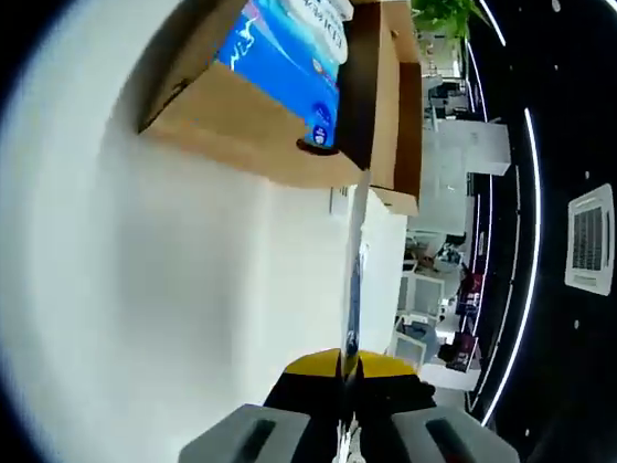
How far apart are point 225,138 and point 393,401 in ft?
0.490

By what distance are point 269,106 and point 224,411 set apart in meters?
0.252

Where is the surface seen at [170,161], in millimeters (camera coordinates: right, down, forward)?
(-98, -49, 138)

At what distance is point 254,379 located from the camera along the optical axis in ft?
0.686

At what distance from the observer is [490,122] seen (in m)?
3.330

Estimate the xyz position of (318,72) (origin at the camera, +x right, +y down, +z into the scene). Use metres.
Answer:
(0.004, -0.130, 0.158)

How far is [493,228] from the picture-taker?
3720 millimetres

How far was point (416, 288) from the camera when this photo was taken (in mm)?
2083

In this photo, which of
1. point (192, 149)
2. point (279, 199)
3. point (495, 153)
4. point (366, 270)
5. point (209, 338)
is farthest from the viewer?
point (495, 153)

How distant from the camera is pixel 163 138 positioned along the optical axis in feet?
0.407

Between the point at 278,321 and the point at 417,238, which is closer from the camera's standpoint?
the point at 278,321

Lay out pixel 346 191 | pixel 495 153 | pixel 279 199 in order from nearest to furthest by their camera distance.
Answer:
pixel 279 199 < pixel 346 191 < pixel 495 153

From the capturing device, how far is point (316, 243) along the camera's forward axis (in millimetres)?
306

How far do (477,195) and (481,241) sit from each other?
3.339 feet

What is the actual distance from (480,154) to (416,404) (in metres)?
5.115

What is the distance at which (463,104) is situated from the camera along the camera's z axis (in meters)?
3.674

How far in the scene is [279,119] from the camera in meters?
0.101

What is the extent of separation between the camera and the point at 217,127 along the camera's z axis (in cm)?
10.8

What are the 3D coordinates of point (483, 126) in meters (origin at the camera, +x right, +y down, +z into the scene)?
(3.483, -2.270, 3.422)

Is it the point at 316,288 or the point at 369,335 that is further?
the point at 369,335

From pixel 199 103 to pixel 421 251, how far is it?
2.657 metres

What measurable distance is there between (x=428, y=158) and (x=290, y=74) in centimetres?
93.4

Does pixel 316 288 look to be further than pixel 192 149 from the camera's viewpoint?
Yes
